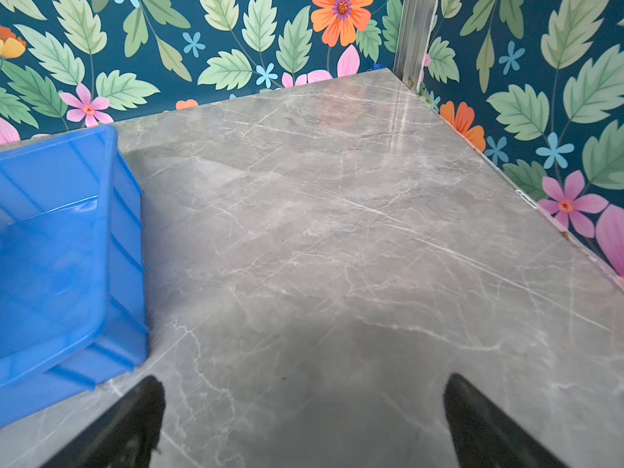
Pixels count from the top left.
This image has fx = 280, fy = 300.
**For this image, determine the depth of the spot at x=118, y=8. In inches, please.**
12.1 inches

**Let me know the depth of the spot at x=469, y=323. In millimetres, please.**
186 millimetres

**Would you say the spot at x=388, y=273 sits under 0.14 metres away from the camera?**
Nope

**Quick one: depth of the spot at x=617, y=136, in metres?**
0.227 metres

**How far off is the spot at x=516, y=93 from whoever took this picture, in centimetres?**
29.4 centimetres

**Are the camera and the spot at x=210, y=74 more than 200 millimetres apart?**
Yep

